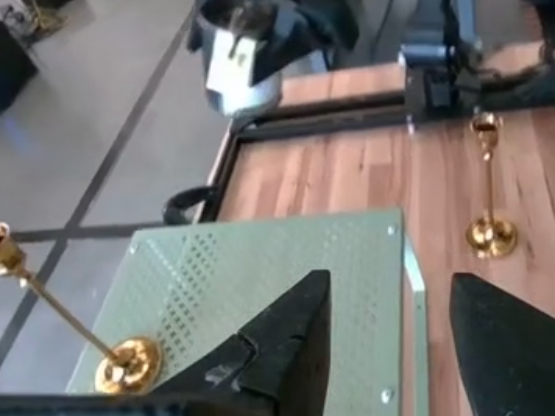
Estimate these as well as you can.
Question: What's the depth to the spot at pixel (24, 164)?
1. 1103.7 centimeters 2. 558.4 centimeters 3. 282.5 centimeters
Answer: 3.

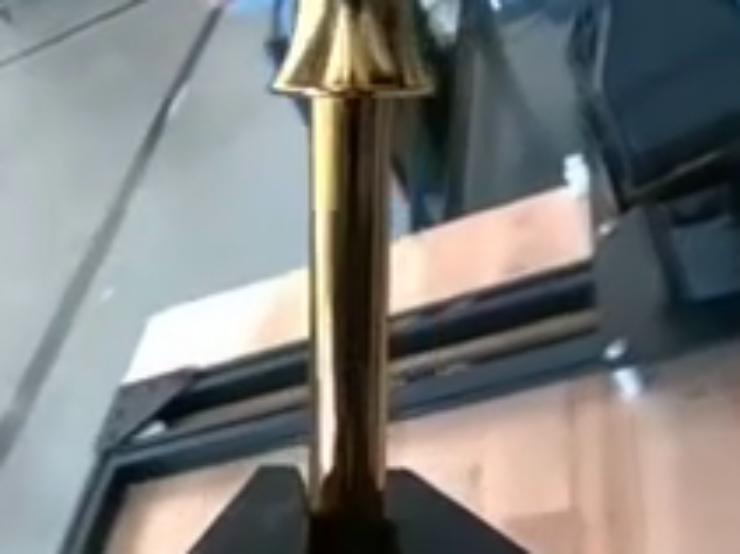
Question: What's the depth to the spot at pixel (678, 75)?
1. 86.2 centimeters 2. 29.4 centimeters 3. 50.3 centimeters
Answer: 3.

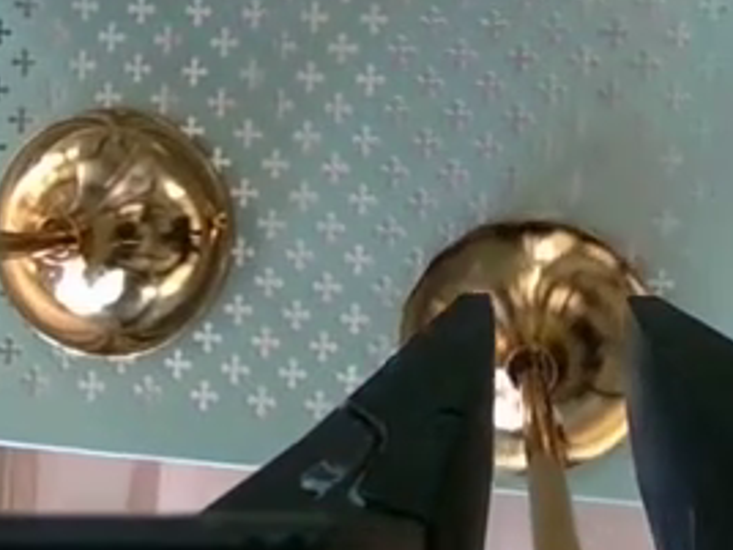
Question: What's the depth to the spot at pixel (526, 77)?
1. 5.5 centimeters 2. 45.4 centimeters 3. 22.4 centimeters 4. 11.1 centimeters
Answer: 3.

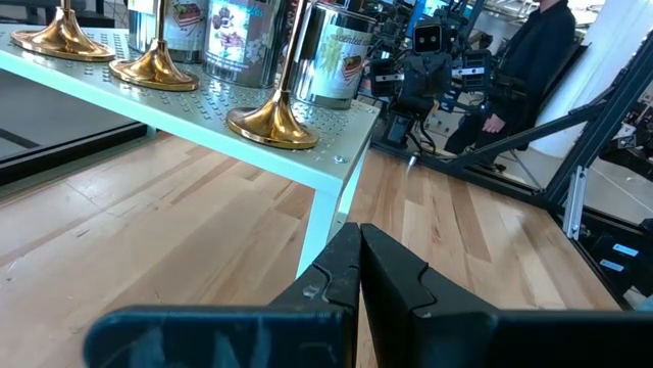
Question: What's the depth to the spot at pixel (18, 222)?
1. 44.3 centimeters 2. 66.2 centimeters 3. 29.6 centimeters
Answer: 3.

